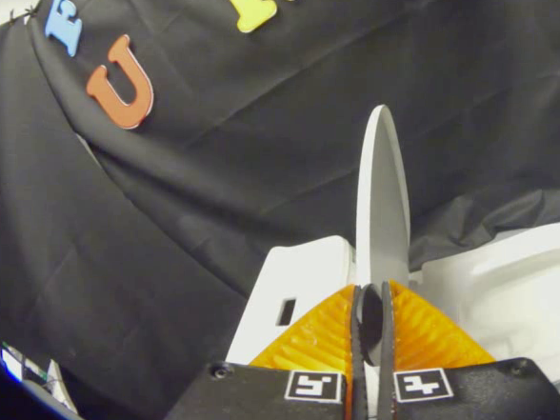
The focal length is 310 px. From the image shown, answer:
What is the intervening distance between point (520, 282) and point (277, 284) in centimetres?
48.3

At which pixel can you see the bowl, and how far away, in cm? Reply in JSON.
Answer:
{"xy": [557, 294], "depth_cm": 39.2}

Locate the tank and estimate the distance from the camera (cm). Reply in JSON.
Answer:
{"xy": [290, 286], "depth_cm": 54.7}

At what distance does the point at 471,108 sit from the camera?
0.781m

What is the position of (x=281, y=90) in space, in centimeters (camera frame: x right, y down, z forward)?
(-1.2, -40.5, 86.0)

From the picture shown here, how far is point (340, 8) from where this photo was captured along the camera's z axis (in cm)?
64.5

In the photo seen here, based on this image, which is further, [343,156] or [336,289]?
[343,156]

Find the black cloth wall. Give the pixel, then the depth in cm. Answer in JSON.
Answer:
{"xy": [290, 132], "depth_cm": 96.2}

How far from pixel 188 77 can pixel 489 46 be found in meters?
0.959

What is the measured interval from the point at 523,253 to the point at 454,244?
2.606ft

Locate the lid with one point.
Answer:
(382, 190)

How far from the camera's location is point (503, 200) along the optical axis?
100.3cm

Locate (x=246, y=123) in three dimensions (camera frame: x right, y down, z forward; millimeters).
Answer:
(-121, -314, 967)

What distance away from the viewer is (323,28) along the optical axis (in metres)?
0.698

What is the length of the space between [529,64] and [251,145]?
38.60 inches

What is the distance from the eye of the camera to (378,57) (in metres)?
0.731

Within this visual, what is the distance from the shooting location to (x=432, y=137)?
0.885m

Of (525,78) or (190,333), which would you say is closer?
(525,78)

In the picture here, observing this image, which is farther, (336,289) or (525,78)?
(525,78)

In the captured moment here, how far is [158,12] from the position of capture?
2.435ft

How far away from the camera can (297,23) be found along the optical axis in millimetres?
701
